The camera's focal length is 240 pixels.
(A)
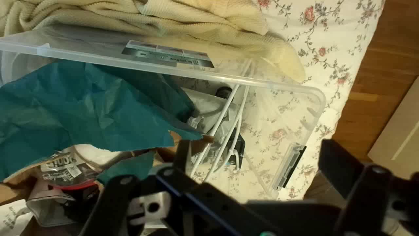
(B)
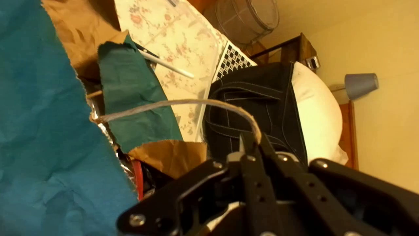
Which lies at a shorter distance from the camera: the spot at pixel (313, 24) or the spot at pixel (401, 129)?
the spot at pixel (401, 129)
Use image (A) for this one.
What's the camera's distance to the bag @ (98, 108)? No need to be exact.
36 cm
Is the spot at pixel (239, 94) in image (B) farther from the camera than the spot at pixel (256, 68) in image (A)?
yes
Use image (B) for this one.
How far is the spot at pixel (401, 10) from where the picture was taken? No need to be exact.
208 cm
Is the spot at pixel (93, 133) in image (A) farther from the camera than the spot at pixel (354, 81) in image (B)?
no
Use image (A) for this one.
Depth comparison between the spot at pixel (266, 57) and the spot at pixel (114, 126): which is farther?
the spot at pixel (266, 57)
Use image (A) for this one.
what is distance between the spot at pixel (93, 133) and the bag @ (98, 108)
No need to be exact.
5 cm
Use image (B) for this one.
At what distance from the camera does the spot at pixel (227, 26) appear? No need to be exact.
188 cm
